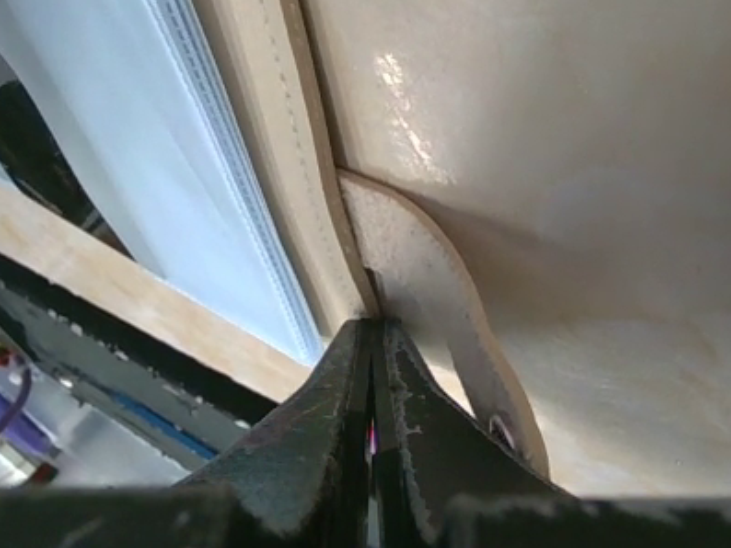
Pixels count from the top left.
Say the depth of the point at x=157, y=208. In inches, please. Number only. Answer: 6.0
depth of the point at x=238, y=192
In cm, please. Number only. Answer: 12.7
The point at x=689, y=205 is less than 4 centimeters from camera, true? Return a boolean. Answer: false
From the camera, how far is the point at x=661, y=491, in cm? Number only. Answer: 13.3
